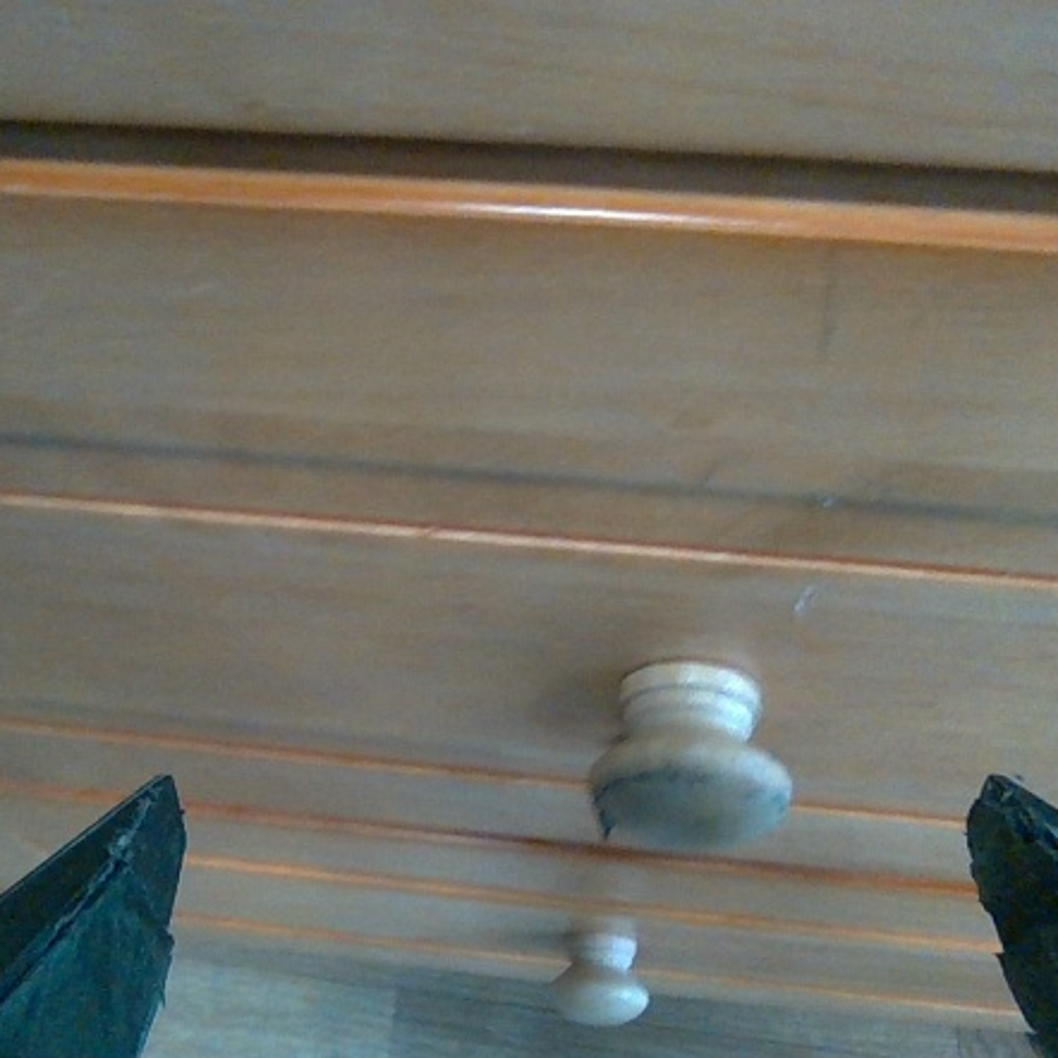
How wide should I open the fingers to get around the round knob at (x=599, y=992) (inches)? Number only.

0.8

